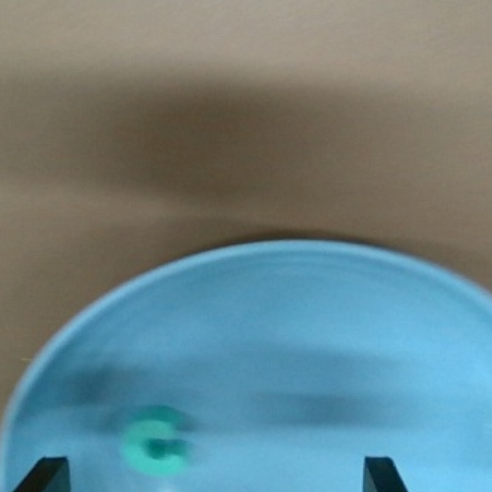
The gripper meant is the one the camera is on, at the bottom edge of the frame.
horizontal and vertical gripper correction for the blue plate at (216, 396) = Left: 0 centimeters and up: 1 centimeter.
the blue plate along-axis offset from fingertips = 4 centimeters.
